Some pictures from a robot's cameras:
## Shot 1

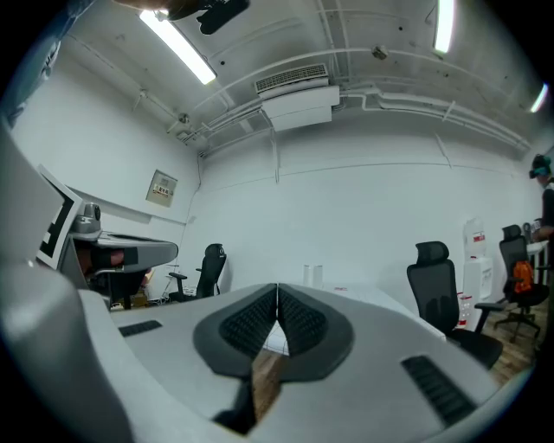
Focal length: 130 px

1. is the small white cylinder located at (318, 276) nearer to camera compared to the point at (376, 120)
yes
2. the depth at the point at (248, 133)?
~205 cm
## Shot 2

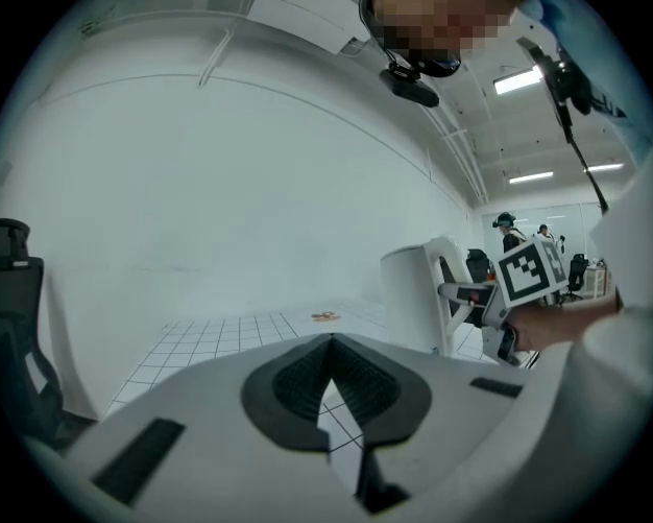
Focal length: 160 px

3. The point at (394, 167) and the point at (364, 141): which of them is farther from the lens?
the point at (394, 167)
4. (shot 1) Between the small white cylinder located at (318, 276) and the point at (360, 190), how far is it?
~111 cm
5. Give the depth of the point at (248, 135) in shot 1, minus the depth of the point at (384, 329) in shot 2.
148 cm
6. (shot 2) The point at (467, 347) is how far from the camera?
~33 cm
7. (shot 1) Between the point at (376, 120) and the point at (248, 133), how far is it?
~214 cm
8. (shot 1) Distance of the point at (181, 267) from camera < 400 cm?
yes
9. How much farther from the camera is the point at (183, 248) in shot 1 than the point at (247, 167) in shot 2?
148 cm
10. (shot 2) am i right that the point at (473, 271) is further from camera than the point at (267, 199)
yes
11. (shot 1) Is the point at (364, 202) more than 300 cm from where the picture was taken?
no
